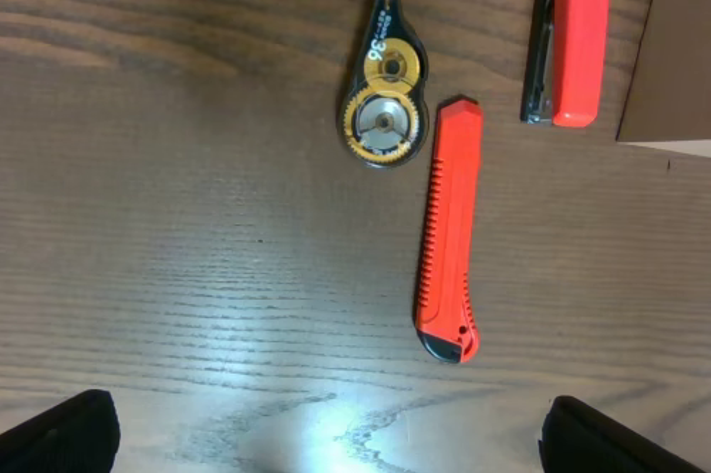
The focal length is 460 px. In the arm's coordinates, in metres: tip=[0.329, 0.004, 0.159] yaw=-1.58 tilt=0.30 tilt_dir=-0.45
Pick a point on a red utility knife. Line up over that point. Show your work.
Red utility knife: at (445, 324)
Spot straight below the gripper: (286, 258)
Error right in the image ≈ 0.090 m
Error up in the image ≈ -0.037 m
Image right, in the arm's axes = (cos(yaw), sin(yaw)) = (cos(-1.58), sin(-1.58)) = (-0.009, -1.000)
Image up, in the arm's axes = (-sin(yaw), cos(yaw)) = (1.000, -0.009)
Move = error right · image right + error up · image up = 0.090 · (-0.009, -1.000) + (-0.037) · (1.000, -0.009) = (-0.038, -0.090) m
Target = tip + move = (0.329, 0.004) + (-0.038, -0.090) = (0.291, -0.086) m
Length of the move = √((-0.038)² + (-0.090)²) = 0.098 m
Lined up already (within 0.02 m)? 0.098 ≥ 0.02, so no
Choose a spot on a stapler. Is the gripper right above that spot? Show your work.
Stapler: at (562, 83)
Spot straight below the gripper: (286, 258)
Error right in the image ≈ 0.130 m
Error up in the image ≈ 0.092 m
Image right, in the arm's axes = (cos(yaw), sin(yaw)) = (cos(-1.58), sin(-1.58)) = (-0.009, -1.000)
Image up, in the arm's axes = (-sin(yaw), cos(yaw)) = (1.000, -0.009)
Move = error right · image right + error up · image up = 0.130 · (-0.009, -1.000) + 0.092 · (1.000, -0.009) = (0.091, -0.131) m
Target = tip + move = (0.329, 0.004) + (0.091, -0.131) = (0.420, -0.127) m
Length of the move = √(0.091² + (-0.131)²) = 0.160 m
Lined up (within 0.02 m)? 0.160 ≥ 0.02, so no
